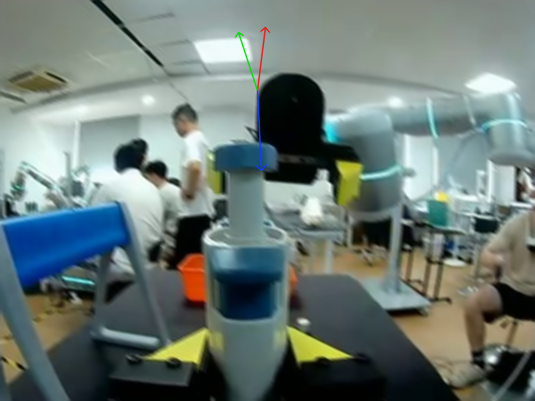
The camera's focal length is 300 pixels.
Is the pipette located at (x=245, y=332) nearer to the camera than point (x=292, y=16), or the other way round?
pipette located at (x=245, y=332)
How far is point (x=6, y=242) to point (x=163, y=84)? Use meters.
4.32
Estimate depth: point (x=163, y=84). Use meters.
3.95
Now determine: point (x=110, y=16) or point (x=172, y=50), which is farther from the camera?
point (x=172, y=50)
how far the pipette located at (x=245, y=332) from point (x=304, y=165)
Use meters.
0.22
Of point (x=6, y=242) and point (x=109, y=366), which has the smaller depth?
point (x=6, y=242)
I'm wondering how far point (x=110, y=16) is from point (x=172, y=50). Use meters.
1.07
